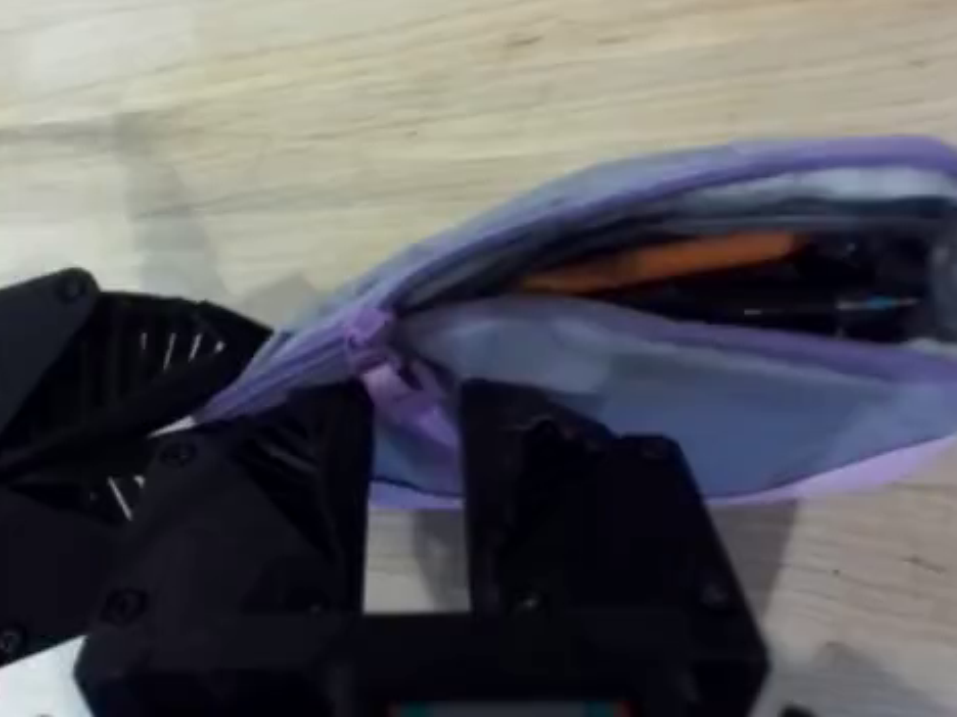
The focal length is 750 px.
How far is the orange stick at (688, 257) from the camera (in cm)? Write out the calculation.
Physical size ≈ 7.6 cm
Edge pixels: (520, 288), (805, 236)
Size in the image = sqrt((805 - 520)^2 + (288 - 236)^2) = 290 px
Depth = focal length * physical size / size in the image = 750 * 7.6 / 290 = 19.7 cm
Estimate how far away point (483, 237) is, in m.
0.185
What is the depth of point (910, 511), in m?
0.222
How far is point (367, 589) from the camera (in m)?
0.282
